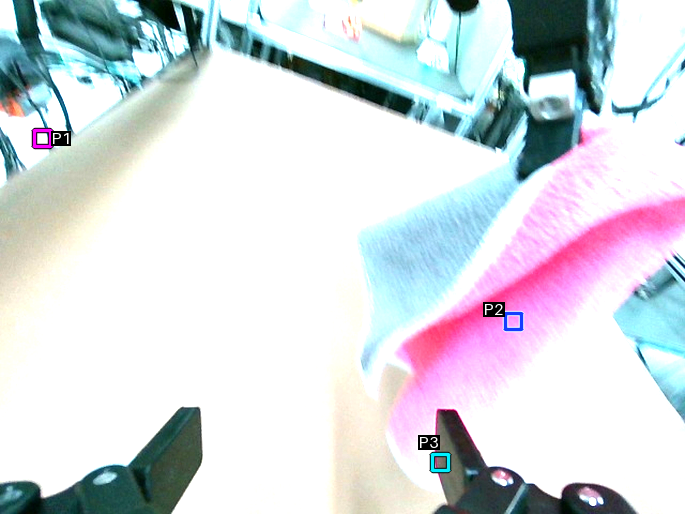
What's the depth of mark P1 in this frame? Roughly 67.4cm.
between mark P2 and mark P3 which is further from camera Mark P2, I'd say.
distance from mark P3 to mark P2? I'd say 13.5cm.
